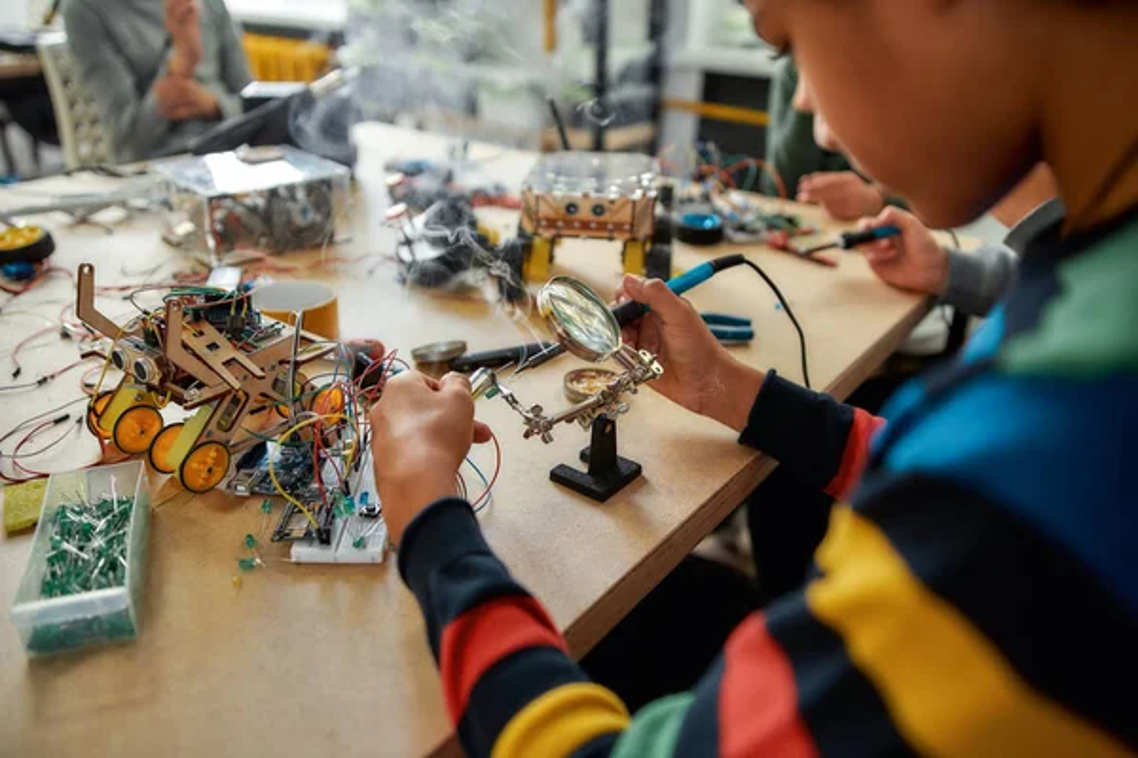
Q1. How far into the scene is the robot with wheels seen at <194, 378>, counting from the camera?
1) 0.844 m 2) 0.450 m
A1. 1

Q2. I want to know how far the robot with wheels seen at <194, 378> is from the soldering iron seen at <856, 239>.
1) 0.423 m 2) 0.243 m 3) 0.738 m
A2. 3

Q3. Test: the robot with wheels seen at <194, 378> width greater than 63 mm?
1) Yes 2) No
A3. 1

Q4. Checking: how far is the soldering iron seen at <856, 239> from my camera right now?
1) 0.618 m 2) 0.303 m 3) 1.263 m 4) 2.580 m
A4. 3

